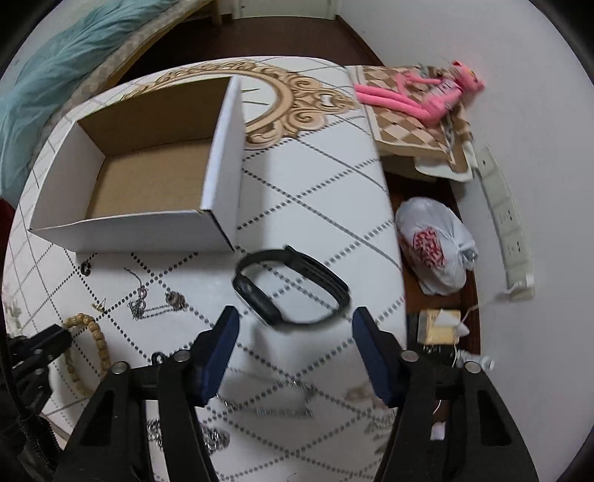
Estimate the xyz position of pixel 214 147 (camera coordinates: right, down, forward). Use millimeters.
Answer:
(-42, -55, 105)

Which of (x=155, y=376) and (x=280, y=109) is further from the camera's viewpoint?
(x=280, y=109)

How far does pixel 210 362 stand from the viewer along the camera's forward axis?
0.235 feet

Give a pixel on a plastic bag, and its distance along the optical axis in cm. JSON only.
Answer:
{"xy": [436, 248], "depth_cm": 46.5}

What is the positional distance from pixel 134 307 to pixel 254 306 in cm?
10.6

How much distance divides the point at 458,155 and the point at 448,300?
0.456 meters

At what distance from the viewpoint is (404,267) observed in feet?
2.056

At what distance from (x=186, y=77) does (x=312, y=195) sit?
0.879 ft

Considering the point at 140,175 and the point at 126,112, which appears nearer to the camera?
the point at 126,112

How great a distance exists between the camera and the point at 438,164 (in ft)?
1.676

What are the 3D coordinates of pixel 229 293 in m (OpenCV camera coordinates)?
(-0.046, 0.029, 0.155)

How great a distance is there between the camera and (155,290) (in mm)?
150

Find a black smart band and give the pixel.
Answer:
(293,287)

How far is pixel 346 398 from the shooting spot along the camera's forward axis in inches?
5.48

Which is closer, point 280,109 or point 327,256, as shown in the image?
point 327,256

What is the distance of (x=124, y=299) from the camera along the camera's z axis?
0.145 metres

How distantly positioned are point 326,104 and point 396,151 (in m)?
0.379

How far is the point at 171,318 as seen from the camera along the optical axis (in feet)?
0.479

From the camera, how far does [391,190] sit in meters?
0.697
